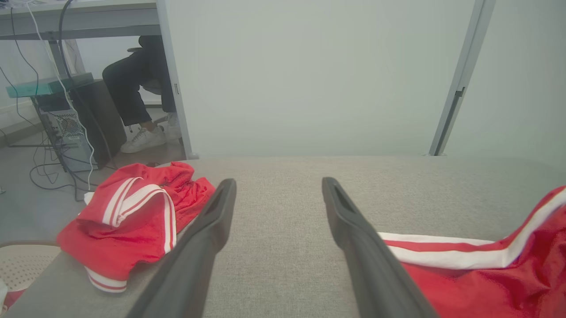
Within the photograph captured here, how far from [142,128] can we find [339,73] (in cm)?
148.1

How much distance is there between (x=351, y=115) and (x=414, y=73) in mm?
249

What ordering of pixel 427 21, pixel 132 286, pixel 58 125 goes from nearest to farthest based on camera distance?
pixel 132 286
pixel 427 21
pixel 58 125

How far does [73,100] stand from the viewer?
1066mm

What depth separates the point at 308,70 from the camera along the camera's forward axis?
2.395 ft

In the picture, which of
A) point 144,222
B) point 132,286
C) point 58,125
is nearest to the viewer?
point 132,286

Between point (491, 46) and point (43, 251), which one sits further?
point (491, 46)

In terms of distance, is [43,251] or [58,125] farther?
[58,125]

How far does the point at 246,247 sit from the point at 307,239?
8.3 cm

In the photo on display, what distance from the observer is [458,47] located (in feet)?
2.271

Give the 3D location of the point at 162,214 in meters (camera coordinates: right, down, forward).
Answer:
(-0.164, 0.061, 0.298)

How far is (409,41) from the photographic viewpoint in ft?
2.251

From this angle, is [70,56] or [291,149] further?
[70,56]

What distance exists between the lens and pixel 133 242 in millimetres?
273

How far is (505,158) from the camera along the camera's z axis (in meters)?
0.513

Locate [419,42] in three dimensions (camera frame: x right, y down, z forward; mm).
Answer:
(450, -419, 689)

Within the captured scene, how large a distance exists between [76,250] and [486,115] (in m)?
1.206

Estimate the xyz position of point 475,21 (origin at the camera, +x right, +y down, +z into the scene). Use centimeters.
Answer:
(62.5, -48.3, 65.6)

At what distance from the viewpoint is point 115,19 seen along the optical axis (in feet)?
2.260

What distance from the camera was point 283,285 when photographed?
241 mm

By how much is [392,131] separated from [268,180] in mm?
635

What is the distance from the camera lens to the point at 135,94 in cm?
143.2

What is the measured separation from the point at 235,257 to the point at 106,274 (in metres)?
0.135
